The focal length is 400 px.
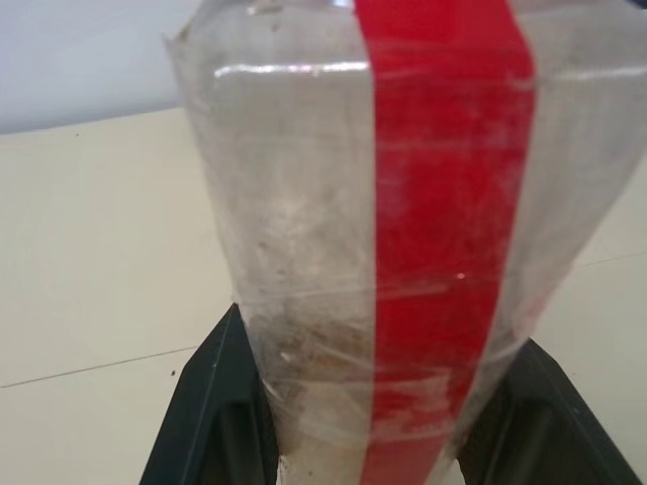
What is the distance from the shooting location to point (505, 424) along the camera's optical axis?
0.214ft

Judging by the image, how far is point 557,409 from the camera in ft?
0.203

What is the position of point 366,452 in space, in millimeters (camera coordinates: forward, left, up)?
(63, -7, -33)

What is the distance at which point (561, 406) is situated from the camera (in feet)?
0.205

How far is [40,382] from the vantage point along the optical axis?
0.658 ft

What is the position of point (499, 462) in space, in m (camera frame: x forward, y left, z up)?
(0.067, -0.029, -0.037)

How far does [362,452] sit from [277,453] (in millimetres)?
17

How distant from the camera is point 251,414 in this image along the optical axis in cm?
6.2

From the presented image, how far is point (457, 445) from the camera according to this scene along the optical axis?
0.069m

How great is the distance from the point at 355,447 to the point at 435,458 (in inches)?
0.57

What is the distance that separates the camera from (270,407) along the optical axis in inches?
2.60

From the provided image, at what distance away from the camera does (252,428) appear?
0.207 feet

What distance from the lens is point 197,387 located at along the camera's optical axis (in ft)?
0.204

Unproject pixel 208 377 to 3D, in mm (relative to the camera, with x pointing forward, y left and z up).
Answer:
(63, 18, -21)
